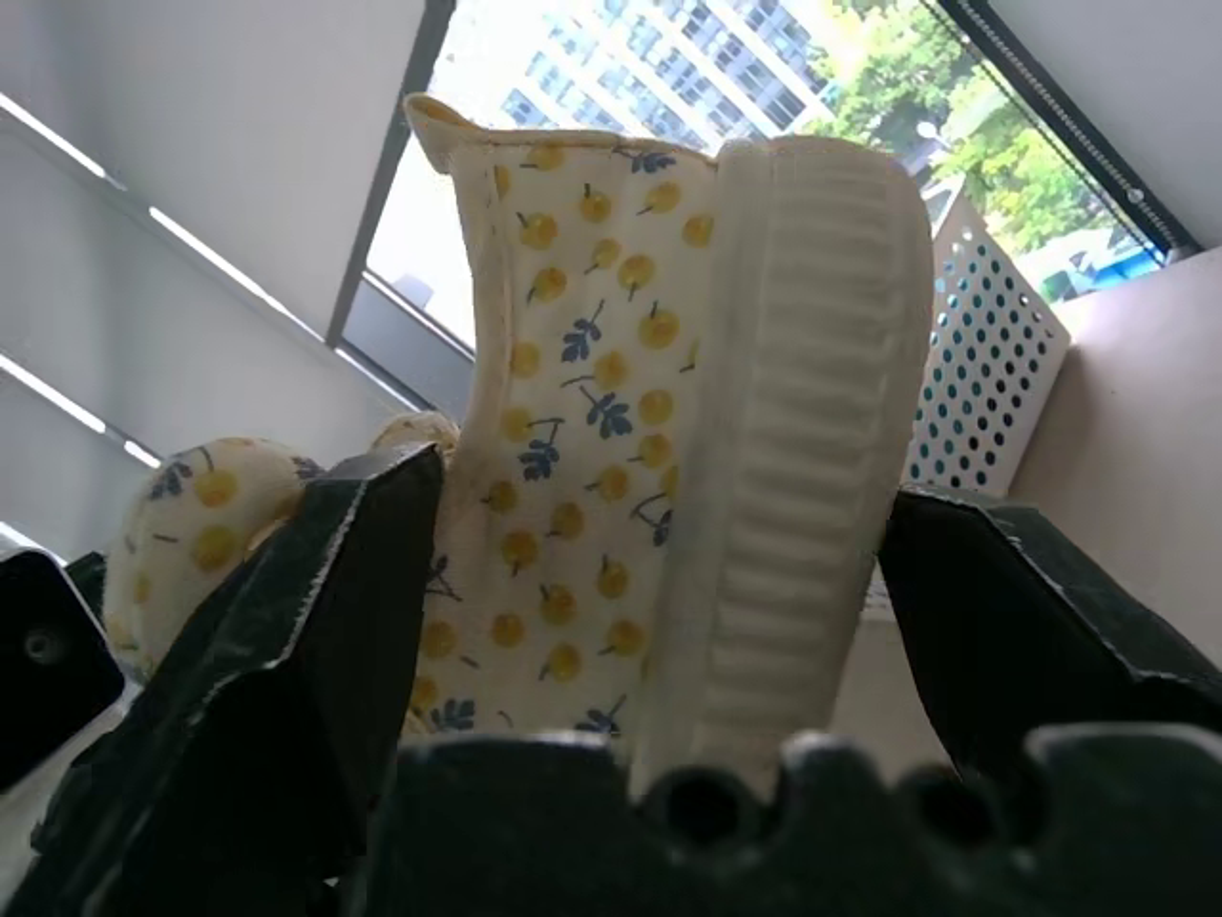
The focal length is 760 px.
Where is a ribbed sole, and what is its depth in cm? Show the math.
Pixel: (816, 344)
Opposite edges: (693, 457), (895, 486)
Size in pixels = √((895 − 693)² + (486 − 457)²) = 204 px
Actual size ≈ 2.4 cm
Distance from the camera = focal length × actual size / size in pixels = 760 × 2.4 / 204 = 8.9 cm
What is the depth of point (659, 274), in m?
0.10
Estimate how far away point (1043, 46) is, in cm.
66.3
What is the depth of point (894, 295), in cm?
9.3
